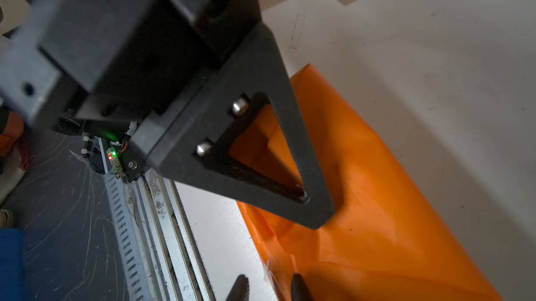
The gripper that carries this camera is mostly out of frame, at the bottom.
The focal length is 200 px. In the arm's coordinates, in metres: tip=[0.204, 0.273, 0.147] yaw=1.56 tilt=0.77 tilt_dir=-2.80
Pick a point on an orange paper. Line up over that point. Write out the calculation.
Orange paper: at (397, 284)
Spot straight below the gripper: (306, 250)
Gap right in the picture ≈ 0.056 m
Gap up in the picture ≈ 0.003 m
Picture right, in the arm's axes = (cos(yaw), sin(yaw)) = (cos(1.56), sin(1.56)) = (0.011, 1.000)
Picture up, in the arm's axes = (-sin(yaw), cos(yaw)) = (-1.000, 0.011)
Move = gap right × picture right + gap up × picture up = 0.056 × (0.011, 1.000) + 0.003 × (-1.000, 0.011) = (-0.002, 0.056) m
Target = tip + move = (0.204, 0.273) + (-0.002, 0.056) = (0.202, 0.329) m
Distance to move = √((-0.002)² + 0.056²) = 0.056 m
Already lined up (within 0.02 m)? 0.056 ≥ 0.02, so no
